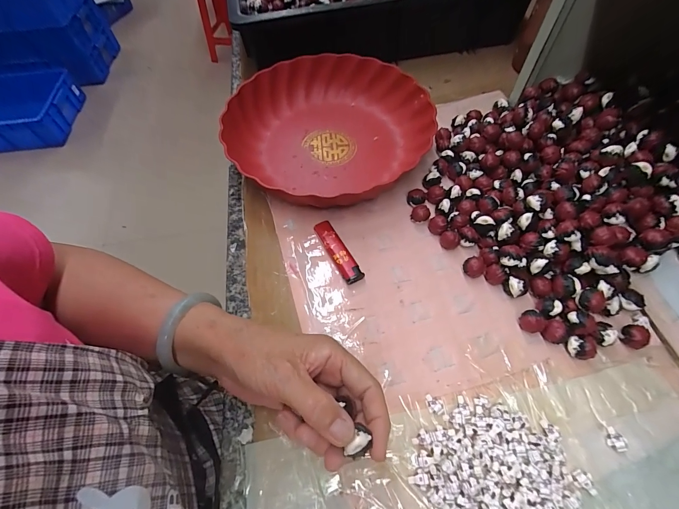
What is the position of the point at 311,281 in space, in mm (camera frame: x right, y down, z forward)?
(-27, 27, 324)

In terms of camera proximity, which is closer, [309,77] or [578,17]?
[578,17]

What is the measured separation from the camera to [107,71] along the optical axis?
211.0cm

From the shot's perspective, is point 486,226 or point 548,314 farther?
point 486,226

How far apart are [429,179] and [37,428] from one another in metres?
0.372

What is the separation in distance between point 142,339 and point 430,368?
23.6 cm

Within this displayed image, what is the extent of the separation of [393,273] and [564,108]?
288 mm

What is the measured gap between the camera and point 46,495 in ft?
0.484

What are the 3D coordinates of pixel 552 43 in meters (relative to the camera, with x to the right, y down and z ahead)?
(0.243, -0.240, 0.370)

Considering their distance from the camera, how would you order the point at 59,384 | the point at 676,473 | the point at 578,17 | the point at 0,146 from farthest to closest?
the point at 0,146 > the point at 578,17 > the point at 676,473 > the point at 59,384

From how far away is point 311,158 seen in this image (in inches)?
16.25

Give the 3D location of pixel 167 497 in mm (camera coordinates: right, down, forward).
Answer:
(-100, 142, 190)

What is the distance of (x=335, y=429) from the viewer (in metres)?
0.197

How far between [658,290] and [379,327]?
0.252 m

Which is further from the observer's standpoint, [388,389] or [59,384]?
[388,389]

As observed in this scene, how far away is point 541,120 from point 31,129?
225.8 centimetres

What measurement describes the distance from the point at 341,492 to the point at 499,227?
266 mm

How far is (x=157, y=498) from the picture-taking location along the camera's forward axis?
185mm

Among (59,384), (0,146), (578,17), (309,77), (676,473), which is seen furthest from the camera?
(0,146)

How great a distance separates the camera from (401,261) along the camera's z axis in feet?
1.094

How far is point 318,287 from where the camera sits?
1.053 feet

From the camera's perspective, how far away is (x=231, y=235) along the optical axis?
0.365 m

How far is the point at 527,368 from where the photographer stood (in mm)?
276
